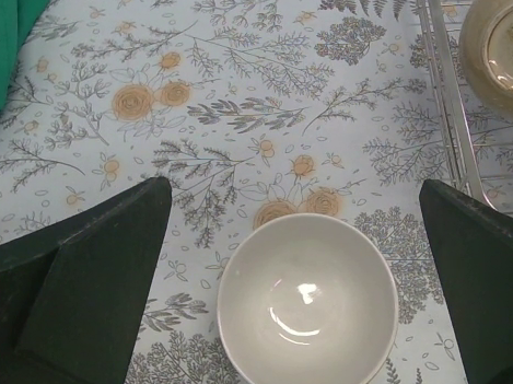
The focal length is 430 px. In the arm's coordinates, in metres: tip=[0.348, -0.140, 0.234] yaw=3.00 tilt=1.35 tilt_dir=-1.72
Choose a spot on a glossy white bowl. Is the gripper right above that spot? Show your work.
Glossy white bowl: pixel (309, 294)
Going straight down, the gripper lands at: (290, 281)
Error right in the picture: about 0.015 m
Error up in the picture: about -0.010 m
Picture right, in the arm's axes = (cos(yaw), sin(yaw)) = (cos(3.00), sin(3.00)) = (-0.990, 0.141)
Picture up, in the arm's axes = (-sin(yaw), cos(yaw)) = (-0.141, -0.990)
Move = error right * picture right + error up * picture up = 0.015 * (-0.990, 0.141) + (-0.010) * (-0.141, -0.990) = (-0.013, 0.012) m
Target = tip + move = (0.348, -0.140) + (-0.013, 0.012) = (0.335, -0.128) m
Length of the move = sqrt((-0.013)^2 + 0.012^2) = 0.018 m
Lined up (within 0.02 m)? 0.018 < 0.02, so yes
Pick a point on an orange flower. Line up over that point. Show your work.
Orange flower: pixel (133, 100)
Going straight down, the gripper lands at: (290, 281)
Error right in the picture: about -0.153 m
Error up in the picture: about 0.163 m
Picture right, in the arm's axes = (cos(yaw), sin(yaw)) = (cos(3.00), sin(3.00)) = (-0.990, 0.141)
Picture up, in the arm's axes = (-sin(yaw), cos(yaw)) = (-0.141, -0.990)
Move = error right * picture right + error up * picture up = -0.153 * (-0.990, 0.141) + 0.163 * (-0.141, -0.990) = (0.128, -0.183) m
Target = tip + move = (0.348, -0.140) + (0.128, -0.183) = (0.476, -0.323) m
Length of the move = sqrt(0.128^2 + (-0.183)^2) = 0.223 m
Lined up before the move (within 0.02 m)? 0.223 >= 0.02, so no
